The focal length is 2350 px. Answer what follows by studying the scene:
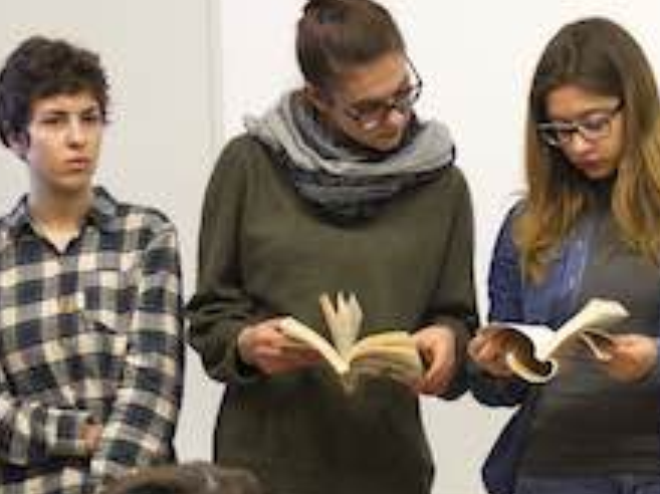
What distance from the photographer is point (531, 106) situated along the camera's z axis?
3.61 m

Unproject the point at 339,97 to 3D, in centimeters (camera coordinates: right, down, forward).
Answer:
(1, -23, 363)

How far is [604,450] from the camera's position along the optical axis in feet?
11.6

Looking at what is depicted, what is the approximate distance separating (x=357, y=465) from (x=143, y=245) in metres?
0.51

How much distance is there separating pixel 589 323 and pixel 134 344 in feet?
2.56

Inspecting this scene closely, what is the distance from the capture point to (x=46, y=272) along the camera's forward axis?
3757 millimetres

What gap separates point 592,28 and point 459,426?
49.4 inches

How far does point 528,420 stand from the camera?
3630 millimetres

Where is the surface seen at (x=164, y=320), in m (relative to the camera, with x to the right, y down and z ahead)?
(-0.26, 0.12, 3.76)

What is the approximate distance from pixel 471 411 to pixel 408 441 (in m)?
0.98

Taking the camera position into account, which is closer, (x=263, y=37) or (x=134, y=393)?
(x=134, y=393)

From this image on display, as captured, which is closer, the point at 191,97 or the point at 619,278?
the point at 619,278

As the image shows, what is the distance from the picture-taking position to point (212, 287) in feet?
12.2

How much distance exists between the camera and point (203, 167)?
4.74 meters

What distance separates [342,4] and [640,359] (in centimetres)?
71

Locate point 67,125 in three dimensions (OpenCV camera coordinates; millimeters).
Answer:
(-408, -190, 3747)

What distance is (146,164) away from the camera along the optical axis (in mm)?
4763

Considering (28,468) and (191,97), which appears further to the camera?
(191,97)

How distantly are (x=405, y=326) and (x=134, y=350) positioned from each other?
428 millimetres

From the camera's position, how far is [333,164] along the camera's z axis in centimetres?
365

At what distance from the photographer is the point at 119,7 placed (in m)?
4.76
